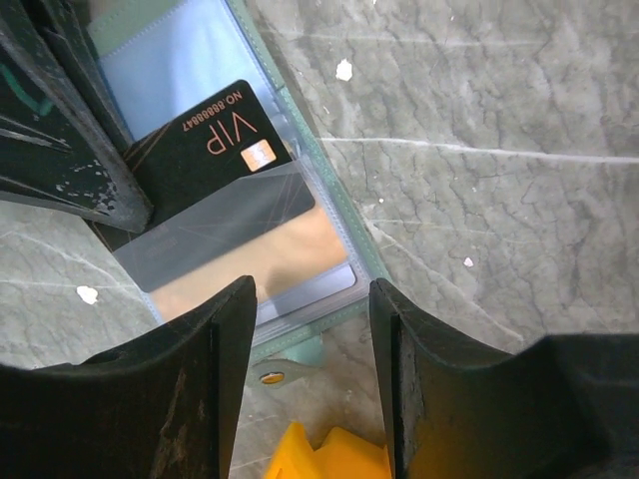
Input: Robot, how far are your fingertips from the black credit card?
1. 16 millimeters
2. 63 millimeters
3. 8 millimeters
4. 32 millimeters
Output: 2. 63 millimeters
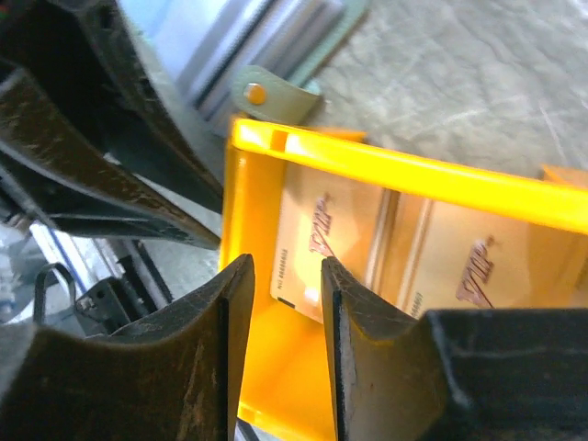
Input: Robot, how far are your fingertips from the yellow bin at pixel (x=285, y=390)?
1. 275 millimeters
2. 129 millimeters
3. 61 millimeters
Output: 3. 61 millimeters
